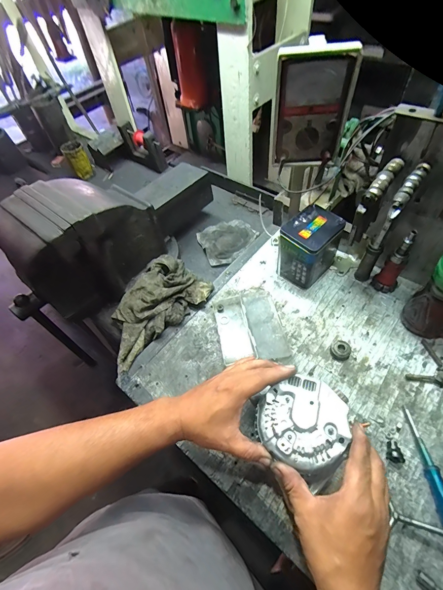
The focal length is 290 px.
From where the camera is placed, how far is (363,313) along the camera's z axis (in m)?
0.632

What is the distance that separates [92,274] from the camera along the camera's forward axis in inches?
25.83

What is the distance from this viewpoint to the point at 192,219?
897 mm

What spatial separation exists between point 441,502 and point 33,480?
0.548m

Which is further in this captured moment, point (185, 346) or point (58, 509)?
point (185, 346)

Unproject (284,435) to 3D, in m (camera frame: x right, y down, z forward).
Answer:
(0.079, 0.176, 0.363)

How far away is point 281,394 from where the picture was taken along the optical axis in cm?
39.2

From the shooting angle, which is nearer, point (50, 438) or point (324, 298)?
point (50, 438)

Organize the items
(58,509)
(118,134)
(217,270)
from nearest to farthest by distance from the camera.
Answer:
(58,509) < (217,270) < (118,134)

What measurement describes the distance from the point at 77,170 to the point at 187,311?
0.787 m

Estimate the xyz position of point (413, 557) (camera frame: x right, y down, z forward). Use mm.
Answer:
(268, 367, 403)

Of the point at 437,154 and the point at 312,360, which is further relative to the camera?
the point at 312,360

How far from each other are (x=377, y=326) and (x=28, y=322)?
1.865 m

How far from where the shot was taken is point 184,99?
1.135 metres

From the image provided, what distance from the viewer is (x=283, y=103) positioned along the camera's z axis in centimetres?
47.3

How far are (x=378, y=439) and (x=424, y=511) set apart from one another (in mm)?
105

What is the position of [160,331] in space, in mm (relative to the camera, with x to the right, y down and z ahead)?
(-134, 80, 641)

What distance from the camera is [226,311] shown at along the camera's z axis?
670 mm

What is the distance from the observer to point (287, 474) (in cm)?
34.7

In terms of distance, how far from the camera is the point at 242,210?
3.114ft

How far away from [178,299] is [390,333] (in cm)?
45.9

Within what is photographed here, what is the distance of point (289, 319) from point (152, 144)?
0.814 metres

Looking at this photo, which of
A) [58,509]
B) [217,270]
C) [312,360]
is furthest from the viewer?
[217,270]
